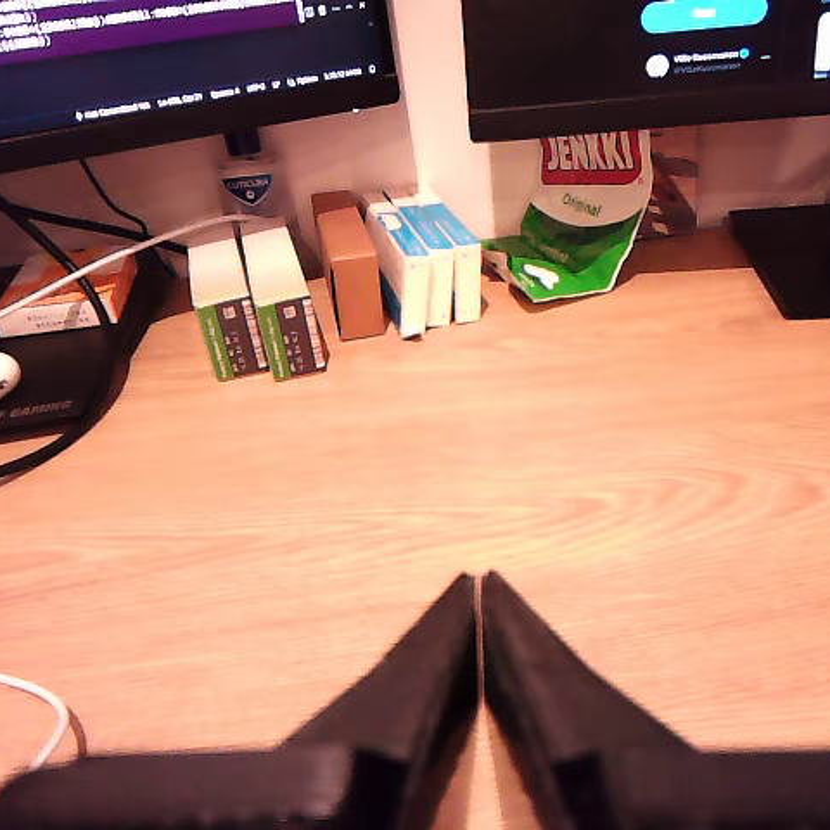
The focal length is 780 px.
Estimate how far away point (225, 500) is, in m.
0.37
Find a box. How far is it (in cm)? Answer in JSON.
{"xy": [348, 255], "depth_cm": 48.1}
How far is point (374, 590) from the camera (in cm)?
31.3
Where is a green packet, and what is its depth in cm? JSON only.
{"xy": [580, 229], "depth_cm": 56.3}
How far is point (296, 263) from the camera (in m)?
0.49
